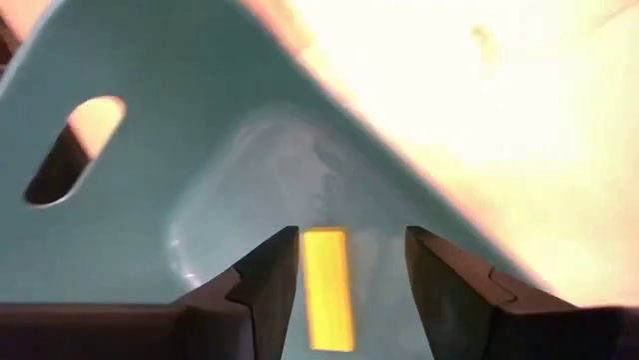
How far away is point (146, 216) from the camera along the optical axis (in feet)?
0.663

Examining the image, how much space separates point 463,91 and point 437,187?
55 millimetres

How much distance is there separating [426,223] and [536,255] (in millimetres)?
61

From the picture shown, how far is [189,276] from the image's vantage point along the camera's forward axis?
0.226m

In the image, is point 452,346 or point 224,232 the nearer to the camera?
point 452,346

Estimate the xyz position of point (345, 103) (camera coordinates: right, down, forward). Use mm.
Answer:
(15, -47, 195)

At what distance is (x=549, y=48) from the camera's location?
6.55 inches

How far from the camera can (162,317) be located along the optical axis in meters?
0.036

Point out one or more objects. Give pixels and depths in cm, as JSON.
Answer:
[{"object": "yellow bar block", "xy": [325, 285], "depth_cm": 18.7}]

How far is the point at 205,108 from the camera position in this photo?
0.169m

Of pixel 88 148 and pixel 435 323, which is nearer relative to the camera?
pixel 435 323

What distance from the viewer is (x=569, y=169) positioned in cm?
17.0

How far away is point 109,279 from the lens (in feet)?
0.607

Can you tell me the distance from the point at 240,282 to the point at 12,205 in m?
0.119

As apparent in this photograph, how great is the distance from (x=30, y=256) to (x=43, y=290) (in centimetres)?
2.0

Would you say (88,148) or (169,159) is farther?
(88,148)

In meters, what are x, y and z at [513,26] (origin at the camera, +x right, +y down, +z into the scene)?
(0.102, -0.082, 0.169)

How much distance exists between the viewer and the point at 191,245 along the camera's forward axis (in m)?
0.227
